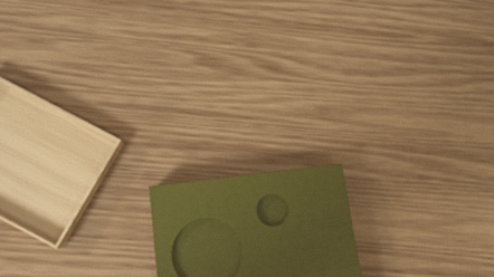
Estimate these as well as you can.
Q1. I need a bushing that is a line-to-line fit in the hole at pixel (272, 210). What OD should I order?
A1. About 1.0 inches

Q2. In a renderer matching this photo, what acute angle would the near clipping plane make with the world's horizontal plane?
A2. About 14 degrees

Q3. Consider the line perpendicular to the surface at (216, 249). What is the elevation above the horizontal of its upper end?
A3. About 90 degrees

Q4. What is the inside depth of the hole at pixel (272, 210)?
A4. About 0.2 inches

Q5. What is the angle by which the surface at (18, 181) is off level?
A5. About 0 degrees

